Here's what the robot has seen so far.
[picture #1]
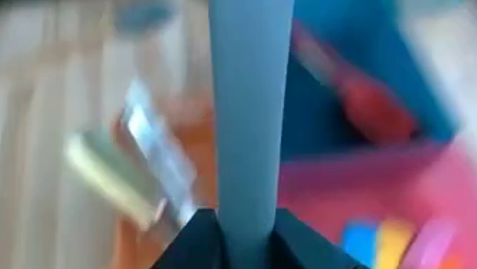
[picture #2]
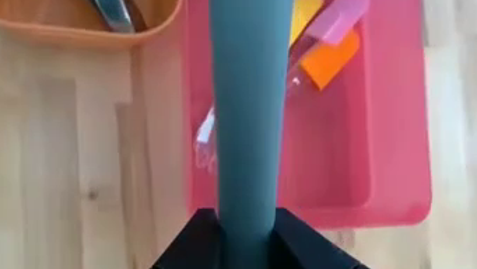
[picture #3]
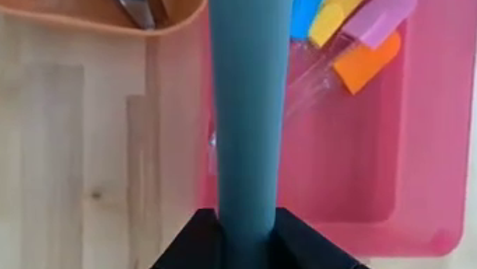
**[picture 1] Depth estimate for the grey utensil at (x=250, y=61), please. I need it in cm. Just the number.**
8.2

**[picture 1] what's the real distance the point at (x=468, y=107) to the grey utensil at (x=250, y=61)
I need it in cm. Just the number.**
53.3

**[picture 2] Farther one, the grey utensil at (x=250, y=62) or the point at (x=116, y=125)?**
point at (x=116, y=125)

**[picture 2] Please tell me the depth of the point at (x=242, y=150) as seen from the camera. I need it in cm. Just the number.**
8.7

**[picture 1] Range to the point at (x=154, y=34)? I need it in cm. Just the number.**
63.9

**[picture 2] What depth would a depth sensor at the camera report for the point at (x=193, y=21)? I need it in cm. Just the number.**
38.7

